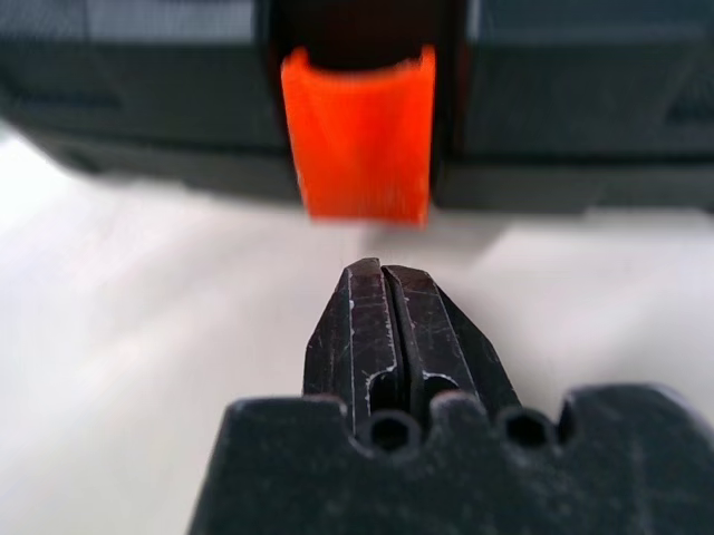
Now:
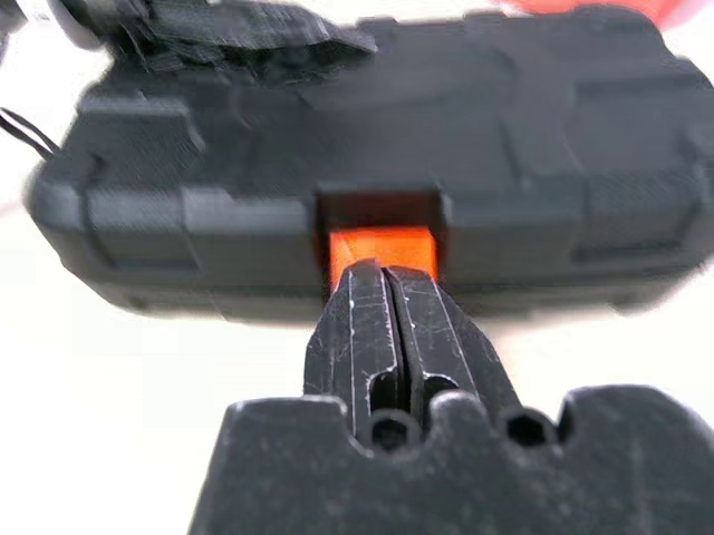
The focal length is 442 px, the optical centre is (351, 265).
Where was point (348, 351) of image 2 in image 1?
on the gripper
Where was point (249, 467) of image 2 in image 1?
on the gripper
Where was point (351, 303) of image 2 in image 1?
on the gripper
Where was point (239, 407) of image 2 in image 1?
on the gripper
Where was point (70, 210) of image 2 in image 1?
out of view
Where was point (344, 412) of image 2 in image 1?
on the gripper
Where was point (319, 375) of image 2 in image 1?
on the gripper
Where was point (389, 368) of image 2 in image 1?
on the gripper
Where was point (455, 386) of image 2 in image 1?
on the gripper
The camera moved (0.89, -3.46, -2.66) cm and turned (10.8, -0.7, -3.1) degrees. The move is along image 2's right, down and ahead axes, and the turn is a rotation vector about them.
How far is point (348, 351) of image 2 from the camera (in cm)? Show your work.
In image 1: it moves with the camera, so can't triangulate
Depth ≈ 6.5 cm
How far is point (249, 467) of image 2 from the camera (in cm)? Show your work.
In image 1: it moves with the camera, so can't triangulate
Depth ≈ 4.3 cm
